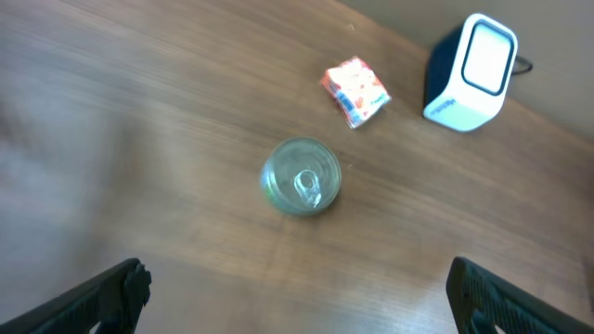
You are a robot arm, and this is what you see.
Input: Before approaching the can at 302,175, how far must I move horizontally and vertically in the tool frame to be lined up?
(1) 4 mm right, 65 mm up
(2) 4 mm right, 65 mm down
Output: (2)
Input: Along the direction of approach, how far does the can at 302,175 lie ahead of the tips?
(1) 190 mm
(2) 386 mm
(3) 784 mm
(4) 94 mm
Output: (1)
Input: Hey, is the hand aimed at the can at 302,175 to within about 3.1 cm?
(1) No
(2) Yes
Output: (1)
